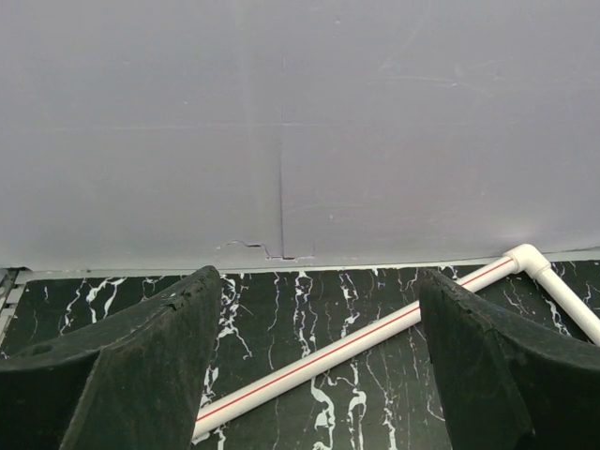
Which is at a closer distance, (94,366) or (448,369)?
(94,366)

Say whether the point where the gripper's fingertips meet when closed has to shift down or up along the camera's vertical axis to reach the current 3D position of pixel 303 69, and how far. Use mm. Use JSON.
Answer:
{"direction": "up", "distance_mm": 159}

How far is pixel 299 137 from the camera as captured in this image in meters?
0.425

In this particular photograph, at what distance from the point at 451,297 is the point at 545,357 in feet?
0.144

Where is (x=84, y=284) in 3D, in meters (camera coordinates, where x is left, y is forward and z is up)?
(0.291, 0.567, -0.081)

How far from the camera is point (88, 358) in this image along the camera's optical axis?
70 mm

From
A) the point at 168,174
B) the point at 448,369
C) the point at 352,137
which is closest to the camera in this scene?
the point at 448,369

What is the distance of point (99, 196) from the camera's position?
483 millimetres

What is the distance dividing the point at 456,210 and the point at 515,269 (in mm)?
133

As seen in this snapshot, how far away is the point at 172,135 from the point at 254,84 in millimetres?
103

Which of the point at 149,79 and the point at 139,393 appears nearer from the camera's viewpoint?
the point at 139,393

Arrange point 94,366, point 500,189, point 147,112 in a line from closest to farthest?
point 94,366 < point 147,112 < point 500,189

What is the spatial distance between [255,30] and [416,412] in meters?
0.433

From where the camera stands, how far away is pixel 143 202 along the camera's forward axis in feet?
1.621

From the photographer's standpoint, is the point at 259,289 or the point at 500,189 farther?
the point at 259,289

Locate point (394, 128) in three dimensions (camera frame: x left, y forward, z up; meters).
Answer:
(-0.099, 0.419, 0.100)

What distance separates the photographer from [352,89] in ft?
1.257

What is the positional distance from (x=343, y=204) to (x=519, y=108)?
222 millimetres

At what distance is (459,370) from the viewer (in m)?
0.103

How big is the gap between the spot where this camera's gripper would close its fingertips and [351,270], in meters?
0.436

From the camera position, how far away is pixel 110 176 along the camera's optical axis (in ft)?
1.513

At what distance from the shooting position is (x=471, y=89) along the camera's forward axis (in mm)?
386

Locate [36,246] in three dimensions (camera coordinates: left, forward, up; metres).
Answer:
(0.345, 0.549, -0.028)

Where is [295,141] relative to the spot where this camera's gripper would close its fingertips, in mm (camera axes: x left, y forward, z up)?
(11, 280, 107)

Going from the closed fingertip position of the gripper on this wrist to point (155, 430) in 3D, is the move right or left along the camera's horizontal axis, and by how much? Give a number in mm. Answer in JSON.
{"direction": "left", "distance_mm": 40}

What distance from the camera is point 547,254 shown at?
0.592m

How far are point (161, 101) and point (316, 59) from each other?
0.150 metres
